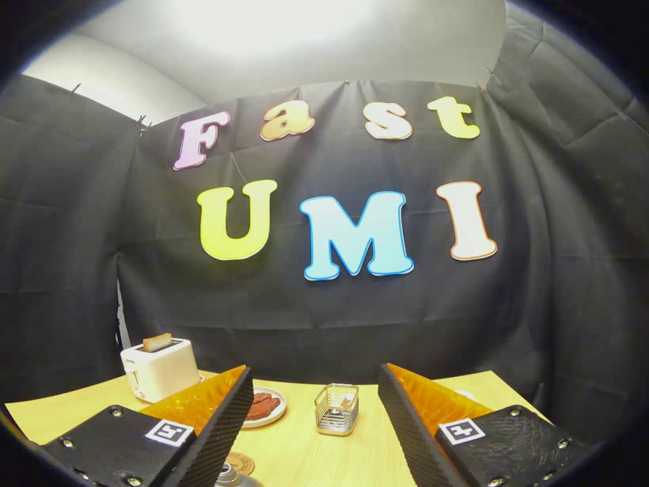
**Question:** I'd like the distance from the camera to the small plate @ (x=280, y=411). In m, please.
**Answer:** 0.44m.

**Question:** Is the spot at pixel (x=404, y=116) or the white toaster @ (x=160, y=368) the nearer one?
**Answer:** The white toaster @ (x=160, y=368).

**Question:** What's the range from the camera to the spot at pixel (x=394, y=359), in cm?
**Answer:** 70cm.

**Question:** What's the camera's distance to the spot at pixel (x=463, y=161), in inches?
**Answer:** 31in.

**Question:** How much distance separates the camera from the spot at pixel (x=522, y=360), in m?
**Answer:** 0.58m.

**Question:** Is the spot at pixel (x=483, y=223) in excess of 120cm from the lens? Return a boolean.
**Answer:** False

